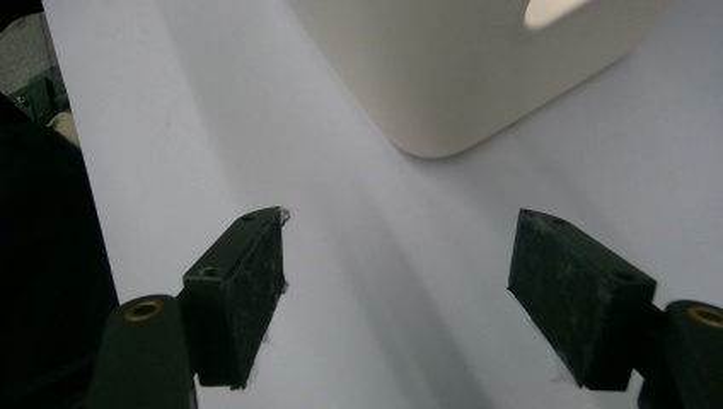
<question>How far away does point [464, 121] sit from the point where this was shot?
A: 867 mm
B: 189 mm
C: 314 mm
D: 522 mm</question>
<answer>B</answer>
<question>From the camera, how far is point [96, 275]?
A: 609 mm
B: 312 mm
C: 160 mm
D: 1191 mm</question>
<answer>B</answer>
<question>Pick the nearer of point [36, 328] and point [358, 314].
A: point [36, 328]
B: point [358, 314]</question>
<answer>B</answer>
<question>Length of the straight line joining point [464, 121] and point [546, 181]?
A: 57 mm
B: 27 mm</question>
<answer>A</answer>
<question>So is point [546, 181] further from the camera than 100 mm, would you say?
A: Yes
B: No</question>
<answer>A</answer>
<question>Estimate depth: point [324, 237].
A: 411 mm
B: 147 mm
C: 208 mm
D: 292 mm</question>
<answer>C</answer>
